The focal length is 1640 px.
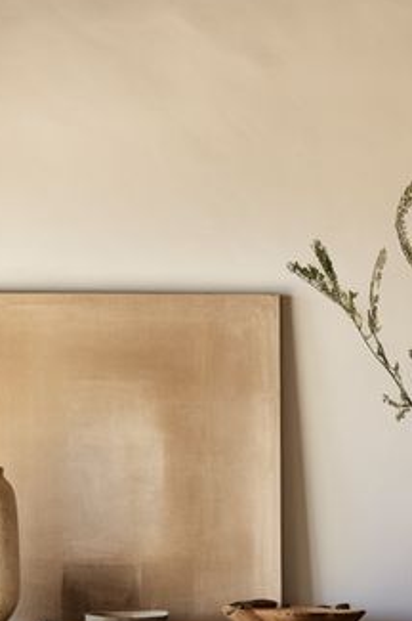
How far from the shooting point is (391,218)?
16.5 ft

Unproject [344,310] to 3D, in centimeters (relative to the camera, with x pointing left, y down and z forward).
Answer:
(-42, 0, 496)

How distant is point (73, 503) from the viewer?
16.1ft

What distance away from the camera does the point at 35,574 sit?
4.87 metres

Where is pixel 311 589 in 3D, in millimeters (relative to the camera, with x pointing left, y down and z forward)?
(-321, 841, 4925)

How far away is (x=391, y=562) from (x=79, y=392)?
3.53ft

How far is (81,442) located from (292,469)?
0.65 meters

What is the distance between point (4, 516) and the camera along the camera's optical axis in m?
4.56

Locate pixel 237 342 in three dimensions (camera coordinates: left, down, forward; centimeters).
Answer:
(-9, 10, 495)

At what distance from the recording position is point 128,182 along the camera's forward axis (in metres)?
5.05

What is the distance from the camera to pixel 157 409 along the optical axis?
16.2 feet

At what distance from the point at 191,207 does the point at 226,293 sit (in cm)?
28

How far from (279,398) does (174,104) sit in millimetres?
955

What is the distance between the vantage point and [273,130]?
5075 mm

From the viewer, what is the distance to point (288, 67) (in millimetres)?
5098

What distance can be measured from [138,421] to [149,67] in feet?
3.55

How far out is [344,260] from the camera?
5022mm

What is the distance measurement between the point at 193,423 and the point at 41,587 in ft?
2.20
